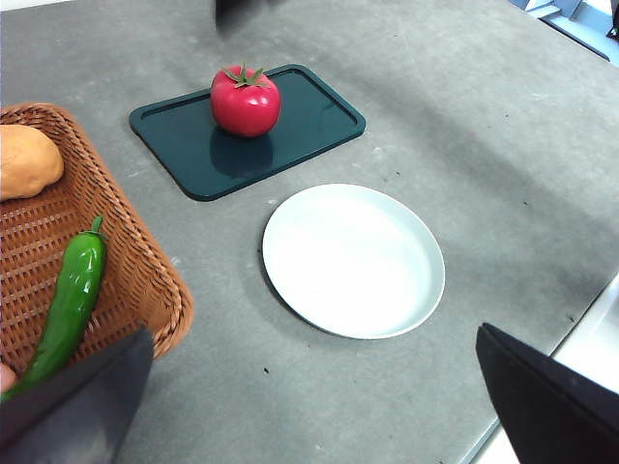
**If the gripper closed right now aiming at the green pepper near (67, 299), on which side of the green pepper near (67, 299), from the camera's view, would the gripper close, right or left?**
right

**If you read the photo like a line of Hebrew text, does the basket near (135, 272) come before or after the middle?**
after

**If a ripple spread out evenly in all directions from the camera, which object would it pass first, the tomato near (247, 100) or the green pepper near (67, 299)?**
the green pepper

**False or true: from the camera, it is false that the tomato near (247, 100) is right of the green pepper near (67, 299)?**
false

**Scanning this photo from bottom to top, which do you reach first, the green pepper near (67, 299) or the tomato near (247, 100)?**
the green pepper

**Suppose a fan blew on the basket near (135, 272) from the side that faces the centre of the picture. Which way would it get pushed, right or left?**
left

